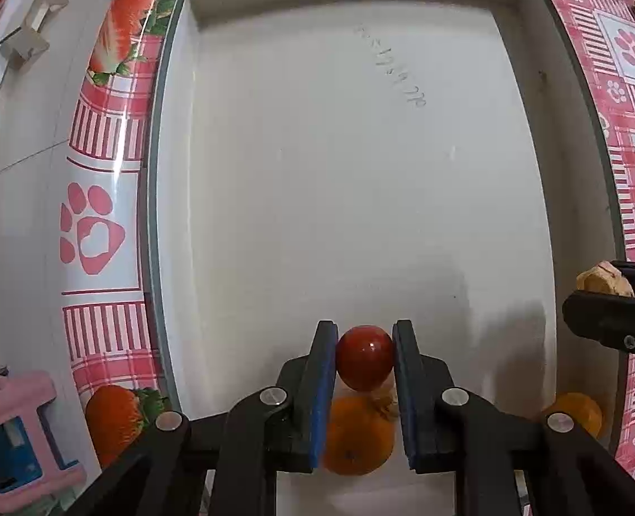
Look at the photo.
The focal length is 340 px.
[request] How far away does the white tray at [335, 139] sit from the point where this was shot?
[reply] About 16.0 centimetres.
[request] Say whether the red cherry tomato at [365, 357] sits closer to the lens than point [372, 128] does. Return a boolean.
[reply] True
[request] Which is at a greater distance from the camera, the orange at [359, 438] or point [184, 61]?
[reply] Point [184, 61].
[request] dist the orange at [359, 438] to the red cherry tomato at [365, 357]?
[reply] About 4.4 centimetres.
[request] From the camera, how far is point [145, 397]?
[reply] About 16.0 centimetres.
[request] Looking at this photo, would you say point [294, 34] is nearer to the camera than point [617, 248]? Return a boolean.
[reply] False
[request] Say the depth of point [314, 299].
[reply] About 15.9 centimetres.
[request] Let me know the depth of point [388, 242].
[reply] About 15.7 centimetres.
